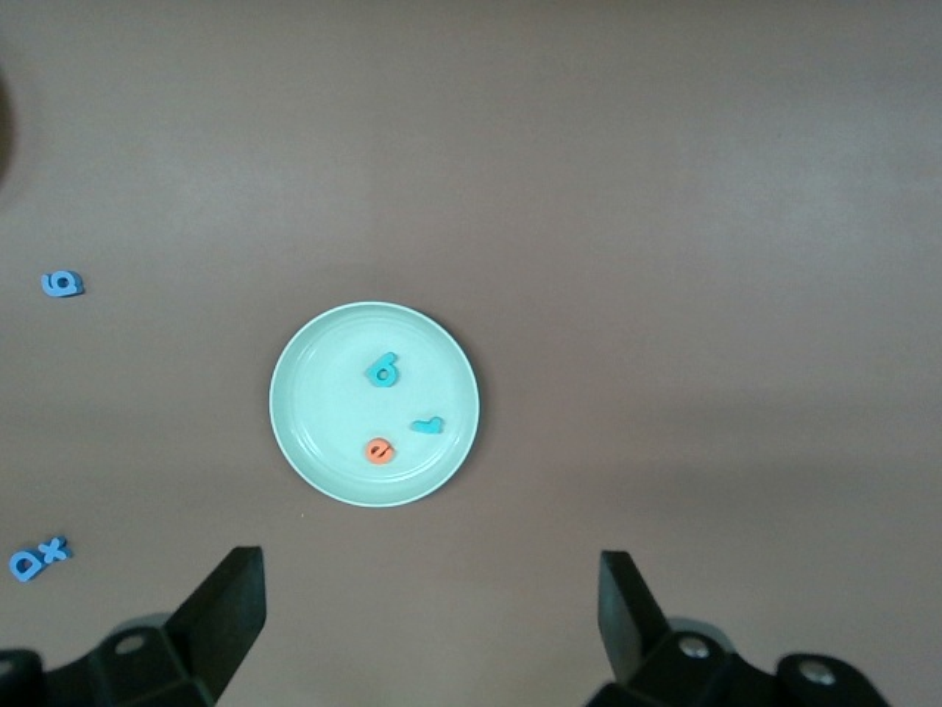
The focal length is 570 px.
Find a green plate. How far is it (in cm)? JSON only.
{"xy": [339, 398], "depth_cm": 55.6}
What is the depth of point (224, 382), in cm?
56.4
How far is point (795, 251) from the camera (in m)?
0.531
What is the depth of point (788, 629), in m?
0.585
